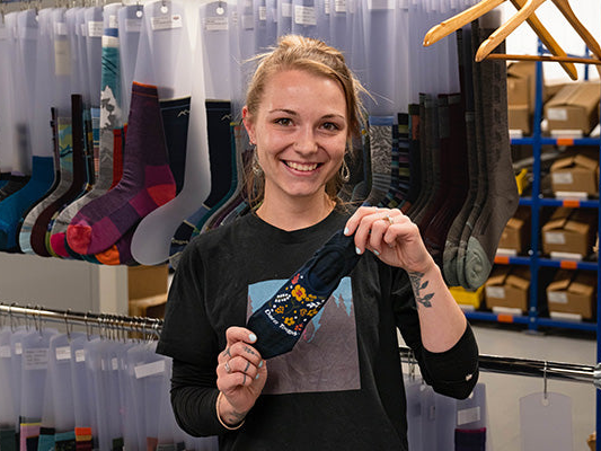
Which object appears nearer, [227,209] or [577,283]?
[227,209]

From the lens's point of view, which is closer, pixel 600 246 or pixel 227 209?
pixel 600 246

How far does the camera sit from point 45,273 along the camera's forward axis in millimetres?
3447

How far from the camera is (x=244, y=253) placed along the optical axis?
5.09 ft

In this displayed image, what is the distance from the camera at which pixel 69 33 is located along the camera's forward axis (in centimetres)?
239

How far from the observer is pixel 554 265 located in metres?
6.16

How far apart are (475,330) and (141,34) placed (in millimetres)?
4962

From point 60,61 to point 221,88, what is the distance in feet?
1.84

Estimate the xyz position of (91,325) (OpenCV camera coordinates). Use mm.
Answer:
(-617, 295, 2378)

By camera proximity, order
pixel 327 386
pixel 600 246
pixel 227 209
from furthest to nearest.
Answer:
1. pixel 227 209
2. pixel 600 246
3. pixel 327 386

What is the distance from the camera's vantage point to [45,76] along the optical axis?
2.43m

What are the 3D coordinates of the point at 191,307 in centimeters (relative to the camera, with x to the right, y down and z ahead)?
(-21, 16, 156)

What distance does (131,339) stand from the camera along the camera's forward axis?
2405 millimetres

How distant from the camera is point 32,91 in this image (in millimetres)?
2469

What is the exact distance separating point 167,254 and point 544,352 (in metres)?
4.31

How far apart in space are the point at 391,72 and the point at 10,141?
1.23 meters

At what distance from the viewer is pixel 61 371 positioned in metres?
2.43

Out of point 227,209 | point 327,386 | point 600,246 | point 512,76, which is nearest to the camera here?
point 327,386

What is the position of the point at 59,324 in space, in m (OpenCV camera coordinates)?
(-1.11, 0.46, 3.71)

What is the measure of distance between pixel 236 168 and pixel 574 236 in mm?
4509

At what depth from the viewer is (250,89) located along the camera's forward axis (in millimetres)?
1568

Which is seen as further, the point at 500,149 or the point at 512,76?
the point at 512,76

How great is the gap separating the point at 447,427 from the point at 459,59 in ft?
3.03
